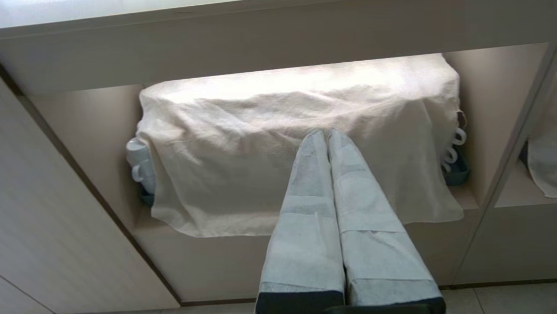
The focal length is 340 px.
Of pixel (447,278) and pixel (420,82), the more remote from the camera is pixel (447,278).
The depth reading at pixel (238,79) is 83.1 cm.
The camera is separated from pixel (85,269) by 91.1 cm.
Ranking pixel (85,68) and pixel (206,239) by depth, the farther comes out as pixel (206,239).
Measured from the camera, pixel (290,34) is 47.8 cm away.
